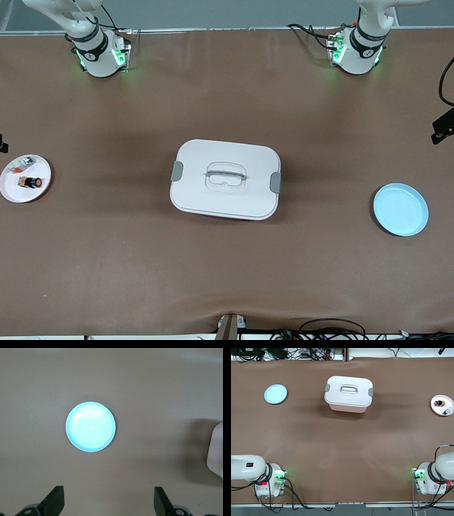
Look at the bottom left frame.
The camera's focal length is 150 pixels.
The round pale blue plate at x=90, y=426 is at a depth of 0.586 m.
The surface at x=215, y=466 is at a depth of 0.505 m.
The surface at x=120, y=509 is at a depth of 0.606 m.
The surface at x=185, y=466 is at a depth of 0.584 m.
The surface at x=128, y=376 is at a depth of 0.577 m.
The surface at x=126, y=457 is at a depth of 0.593 m.
